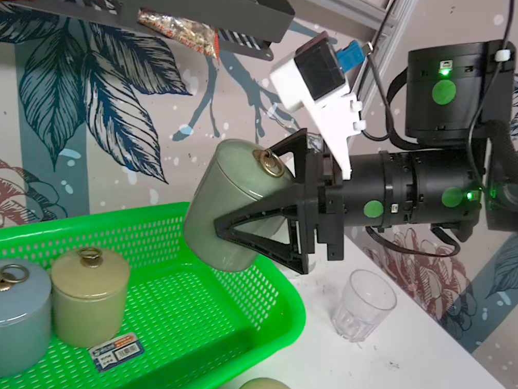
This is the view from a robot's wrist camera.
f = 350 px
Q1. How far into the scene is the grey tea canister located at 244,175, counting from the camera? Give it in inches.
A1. 10.7 inches

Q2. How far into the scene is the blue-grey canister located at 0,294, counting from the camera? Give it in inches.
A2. 13.0 inches

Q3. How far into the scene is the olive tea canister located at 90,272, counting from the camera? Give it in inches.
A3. 15.1 inches

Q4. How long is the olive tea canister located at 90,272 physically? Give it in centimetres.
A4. 11.2 centimetres

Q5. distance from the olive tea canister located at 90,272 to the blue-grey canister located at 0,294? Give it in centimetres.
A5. 7.8 centimetres

